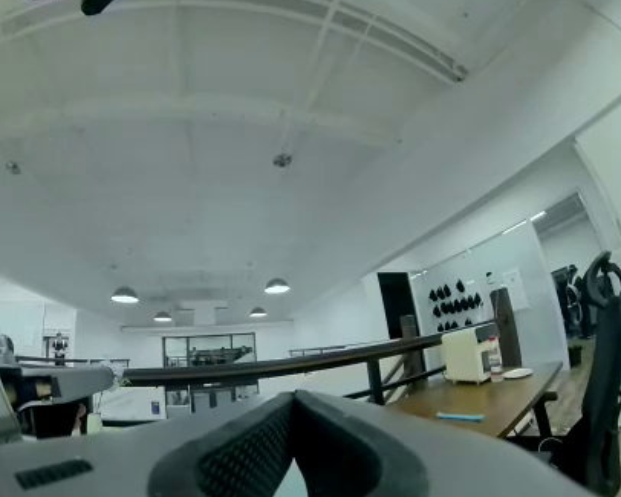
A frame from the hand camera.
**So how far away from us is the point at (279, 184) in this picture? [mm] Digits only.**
3475

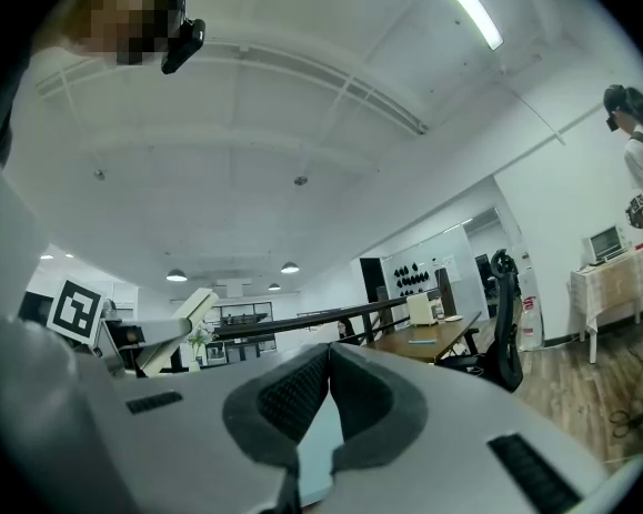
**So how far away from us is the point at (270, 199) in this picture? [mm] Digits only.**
3420

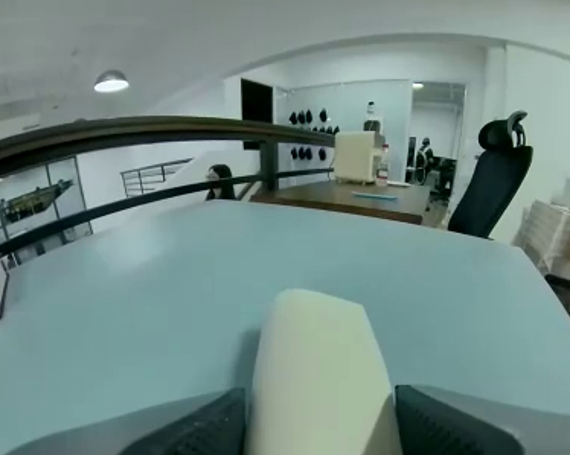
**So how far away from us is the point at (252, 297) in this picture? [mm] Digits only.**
202

